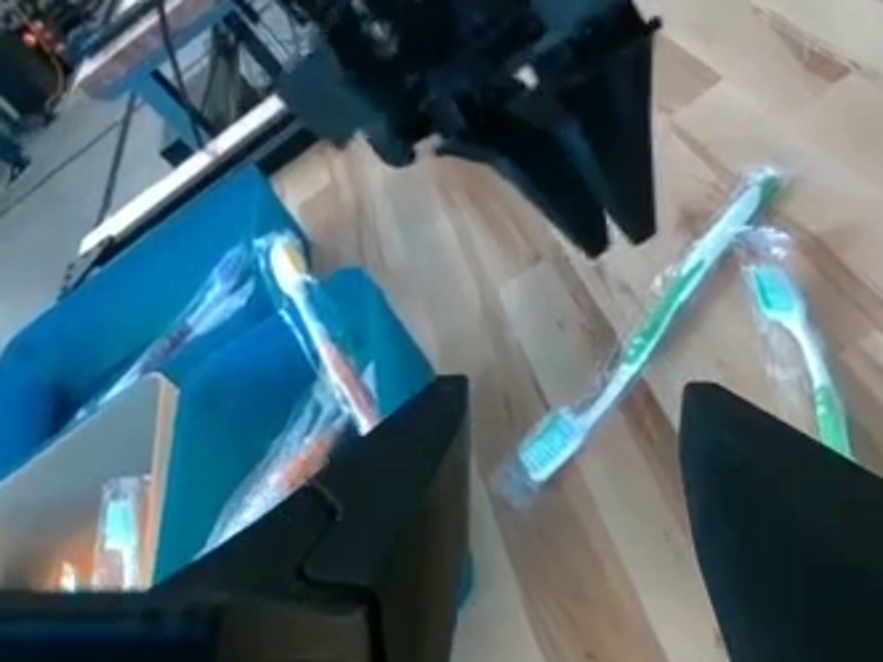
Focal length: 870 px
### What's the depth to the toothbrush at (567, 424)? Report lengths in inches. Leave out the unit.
15

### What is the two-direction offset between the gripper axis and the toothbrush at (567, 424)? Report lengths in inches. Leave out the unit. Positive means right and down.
[1, 5]

